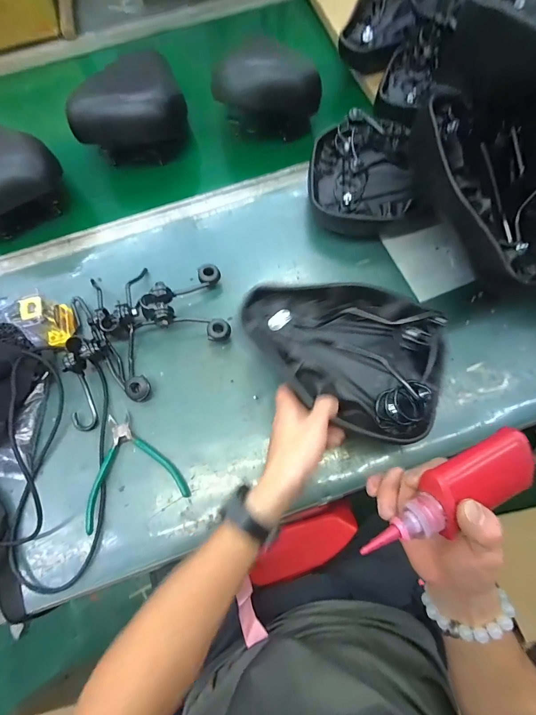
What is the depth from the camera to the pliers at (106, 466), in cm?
46.0
